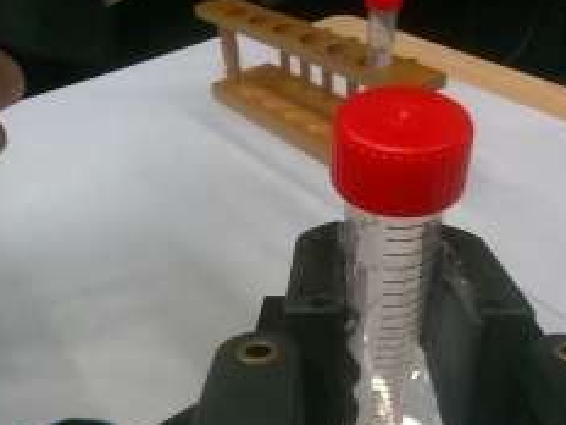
**Compute the depth of the point at (57, 345) in camera coordinates. Answer in inches.**
11.5

**Compute the depth of the point at (528, 235) in camera coordinates. Answer in inches.**
12.5

**What distance separates the point at (423, 1) from the camera (inches)?**
61.3

**From where this photo was taken, how far away is the point at (125, 389) (inches)?**
10.4

**Depth estimate for the point at (364, 174), please. Answer in inches.**
2.5

**Please compare the point at (235, 372) and the point at (113, 313) and say which is nearer to the camera.**
point at (235, 372)

**how far apart the point at (57, 345) and the point at (125, 389)
Answer in inches.**
2.1

**Taking depth into account, what's the distance between the point at (423, 1) and the point at (364, 174) (inches)?**
65.5

